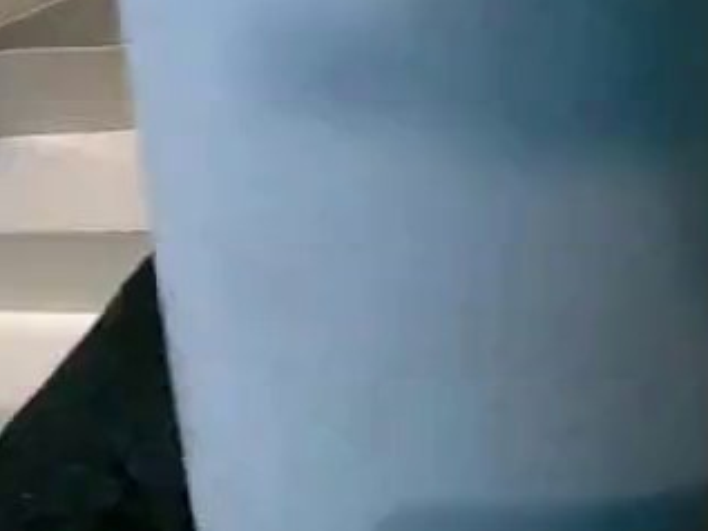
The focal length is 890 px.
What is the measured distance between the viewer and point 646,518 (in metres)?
0.062

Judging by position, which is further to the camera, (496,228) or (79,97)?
(79,97)

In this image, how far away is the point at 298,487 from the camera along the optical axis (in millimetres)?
63

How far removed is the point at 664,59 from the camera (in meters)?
0.046

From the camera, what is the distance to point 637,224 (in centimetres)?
5.1

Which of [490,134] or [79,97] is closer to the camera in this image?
[490,134]

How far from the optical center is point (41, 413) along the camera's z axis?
0.233ft

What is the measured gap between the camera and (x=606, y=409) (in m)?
0.057

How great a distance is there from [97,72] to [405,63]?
0.804 feet

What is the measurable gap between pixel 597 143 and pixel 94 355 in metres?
0.047

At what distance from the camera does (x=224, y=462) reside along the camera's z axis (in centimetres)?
6.6

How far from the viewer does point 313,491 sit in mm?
62

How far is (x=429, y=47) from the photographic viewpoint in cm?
4.6

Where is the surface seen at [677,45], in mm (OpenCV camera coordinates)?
(17, -12, 46)

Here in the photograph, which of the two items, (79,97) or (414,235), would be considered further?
(79,97)

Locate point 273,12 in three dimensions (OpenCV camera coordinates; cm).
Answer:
(-0.4, -1.4, 4.8)

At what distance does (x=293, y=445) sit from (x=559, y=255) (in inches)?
0.90

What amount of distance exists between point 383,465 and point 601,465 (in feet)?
0.047

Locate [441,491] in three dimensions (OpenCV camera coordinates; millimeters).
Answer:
(6, 15, 59)
